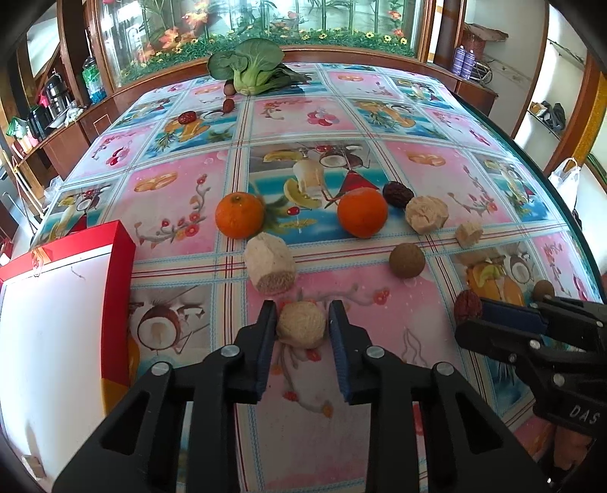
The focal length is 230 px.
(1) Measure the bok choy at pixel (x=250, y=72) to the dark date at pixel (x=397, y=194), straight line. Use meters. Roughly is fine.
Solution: About 0.30 meters.
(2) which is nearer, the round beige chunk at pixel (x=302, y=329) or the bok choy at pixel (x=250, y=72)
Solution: The round beige chunk.
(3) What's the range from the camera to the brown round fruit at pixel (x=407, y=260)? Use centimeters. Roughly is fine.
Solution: About 13 centimeters.
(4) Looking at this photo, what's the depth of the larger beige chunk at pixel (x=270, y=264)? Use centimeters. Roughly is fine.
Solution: About 12 centimeters.
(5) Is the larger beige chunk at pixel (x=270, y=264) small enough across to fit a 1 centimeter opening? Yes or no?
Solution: No.
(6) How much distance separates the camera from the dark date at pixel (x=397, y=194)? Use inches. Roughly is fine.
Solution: About 6 inches.
